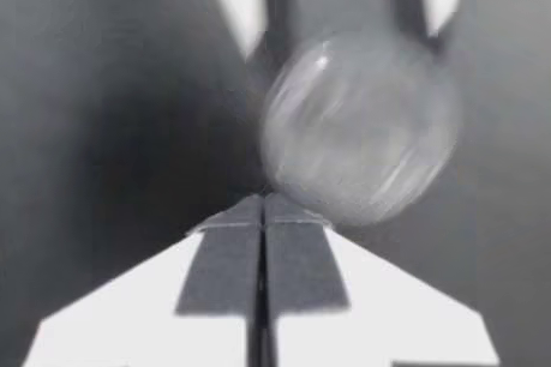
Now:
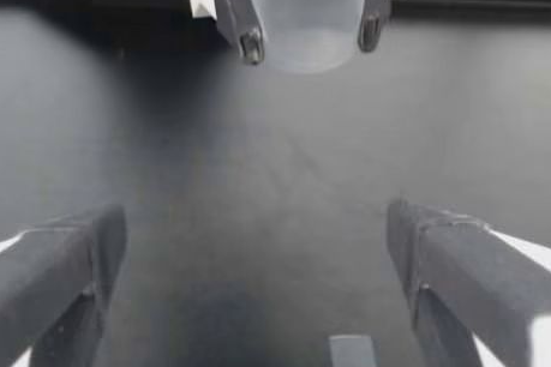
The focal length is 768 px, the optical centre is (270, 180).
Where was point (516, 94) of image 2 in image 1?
out of view
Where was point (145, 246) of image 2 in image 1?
[54, 70]
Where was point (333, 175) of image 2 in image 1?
[320, 15]
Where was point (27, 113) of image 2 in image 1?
out of view
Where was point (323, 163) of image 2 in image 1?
out of view
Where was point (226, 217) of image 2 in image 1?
[170, 48]
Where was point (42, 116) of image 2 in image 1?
out of view
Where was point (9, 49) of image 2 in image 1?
out of view
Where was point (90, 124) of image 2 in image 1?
out of view
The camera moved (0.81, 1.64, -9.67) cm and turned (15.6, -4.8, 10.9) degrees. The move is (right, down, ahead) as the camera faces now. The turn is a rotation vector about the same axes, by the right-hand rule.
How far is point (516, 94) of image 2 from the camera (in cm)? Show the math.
Same point in image 1: out of view, so can't triangulate
Depth by eye ~ 48.8 cm
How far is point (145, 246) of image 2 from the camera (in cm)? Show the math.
Same point in image 1: (54, 70)
Lens distortion: small
With the camera's turn undone = (54, 70) rotated by (-15.6, 4.8, -10.9) degrees = (124, 316)
Parallax in y = 316 - 246 = 70 px
Pixels from centre = 316 - 180 = 136 px
Depth = (focal length * move down - pixels from centre * move ahead) / parallax = (768 * 1.64 - 136 * (-9.67)) / 70 = (1259.52 - (-1315.12)) / 70 = 2574.64 / 70 = 36.8 cm
